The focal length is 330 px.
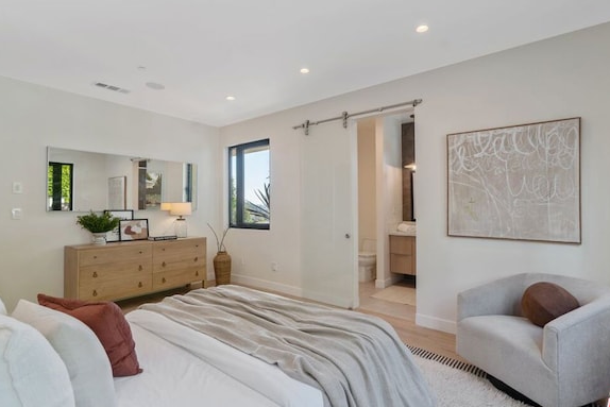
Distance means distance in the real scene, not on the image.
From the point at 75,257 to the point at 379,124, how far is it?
4201 millimetres

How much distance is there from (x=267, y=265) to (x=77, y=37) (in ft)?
11.2

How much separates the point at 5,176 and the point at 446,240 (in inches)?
181

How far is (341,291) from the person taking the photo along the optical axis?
4.03 metres

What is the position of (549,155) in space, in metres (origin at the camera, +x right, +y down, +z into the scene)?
(1.98, -0.39, 2.56)

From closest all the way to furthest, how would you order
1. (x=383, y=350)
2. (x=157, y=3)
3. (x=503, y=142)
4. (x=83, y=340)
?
1. (x=83, y=340)
2. (x=383, y=350)
3. (x=157, y=3)
4. (x=503, y=142)

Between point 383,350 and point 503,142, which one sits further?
point 503,142

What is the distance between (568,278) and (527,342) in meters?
0.71

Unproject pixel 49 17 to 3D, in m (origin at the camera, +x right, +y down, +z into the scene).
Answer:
(-1.85, -1.35, 2.44)

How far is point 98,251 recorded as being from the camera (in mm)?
3804

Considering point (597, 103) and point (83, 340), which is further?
point (597, 103)

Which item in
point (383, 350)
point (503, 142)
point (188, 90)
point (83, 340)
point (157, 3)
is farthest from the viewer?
point (188, 90)

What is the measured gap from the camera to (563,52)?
254cm

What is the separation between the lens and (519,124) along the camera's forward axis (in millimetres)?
2724

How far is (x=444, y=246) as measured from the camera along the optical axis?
3.17 metres

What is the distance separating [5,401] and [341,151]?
361cm

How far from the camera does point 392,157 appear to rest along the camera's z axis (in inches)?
205

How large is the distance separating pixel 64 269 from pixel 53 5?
9.58 feet

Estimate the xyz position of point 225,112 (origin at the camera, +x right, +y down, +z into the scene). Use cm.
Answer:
(-114, -133, 478)

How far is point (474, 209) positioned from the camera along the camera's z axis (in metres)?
2.95

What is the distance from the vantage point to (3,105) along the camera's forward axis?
3551mm

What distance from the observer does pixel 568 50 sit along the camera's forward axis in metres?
2.52

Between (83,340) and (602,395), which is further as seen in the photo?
(602,395)
